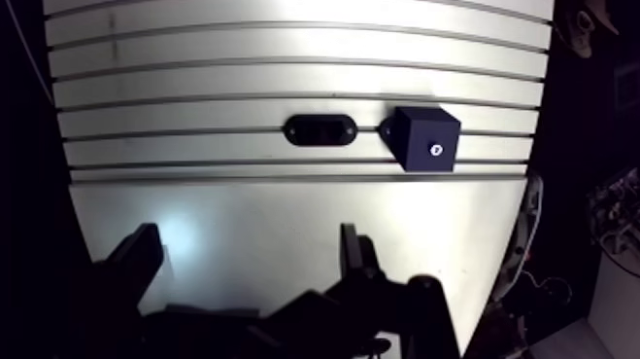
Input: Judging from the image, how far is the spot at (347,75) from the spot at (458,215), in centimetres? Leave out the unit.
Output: 31.0
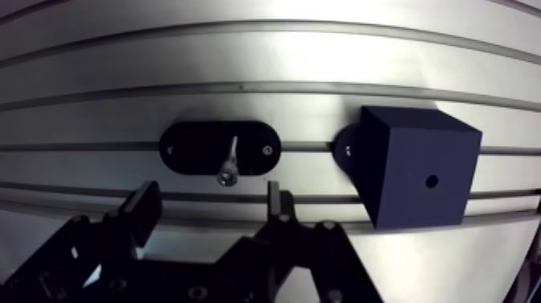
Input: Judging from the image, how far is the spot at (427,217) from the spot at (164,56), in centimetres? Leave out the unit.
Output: 24.2
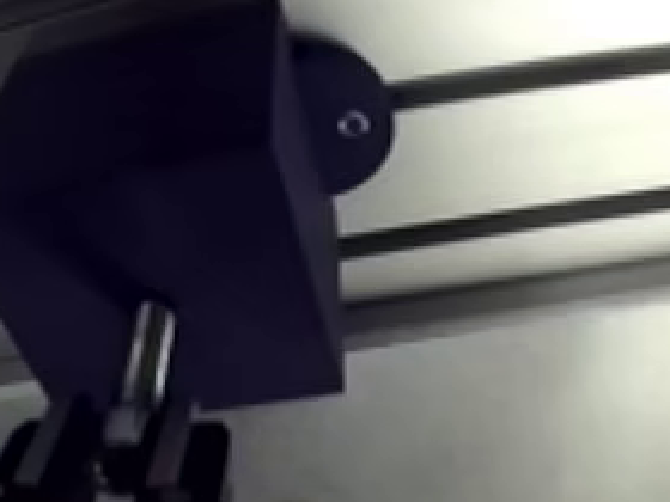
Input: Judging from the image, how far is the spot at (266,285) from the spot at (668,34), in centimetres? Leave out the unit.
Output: 13.2
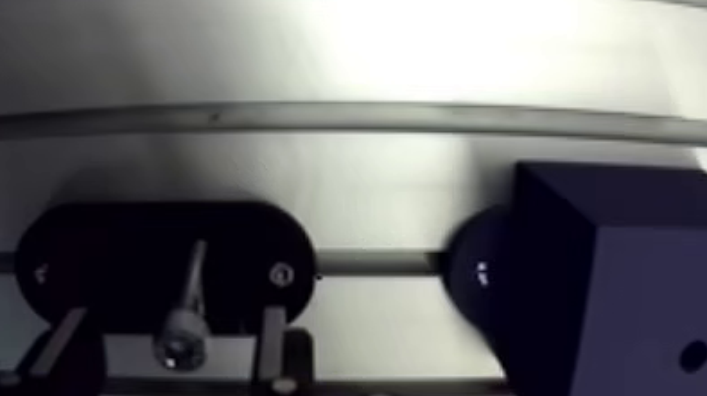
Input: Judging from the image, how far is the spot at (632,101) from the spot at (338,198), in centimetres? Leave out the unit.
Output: 10.7
